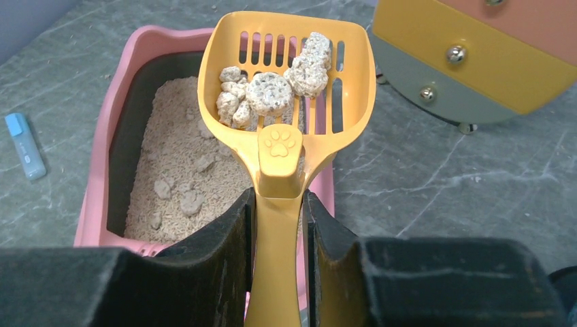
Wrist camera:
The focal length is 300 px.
How far from the spot at pixel [275, 233] is the spot at pixel [216, 58]?
A. 8 cm
B. 27 cm
C. 12 cm
D. 18 cm
C

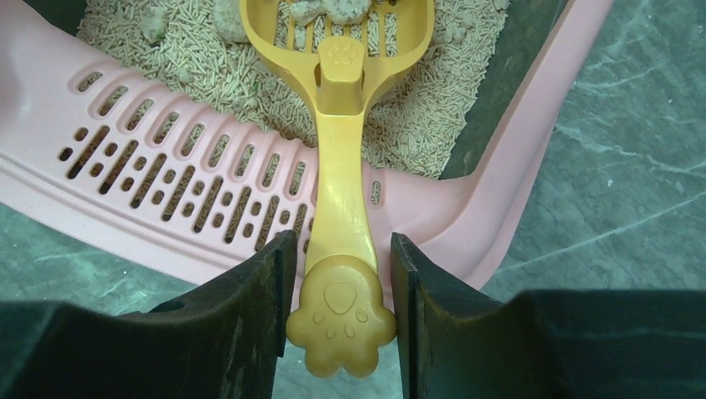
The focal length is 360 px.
How far from the spot at pixel [447, 223] is the spot at pixel [176, 44]?
A. 91 cm
B. 31 cm
C. 53 cm
D. 18 cm
D

